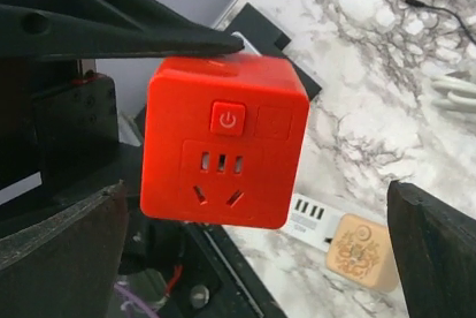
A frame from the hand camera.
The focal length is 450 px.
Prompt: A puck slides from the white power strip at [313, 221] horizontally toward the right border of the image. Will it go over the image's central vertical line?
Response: no

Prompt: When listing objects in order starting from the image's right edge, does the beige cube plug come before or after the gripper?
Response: before

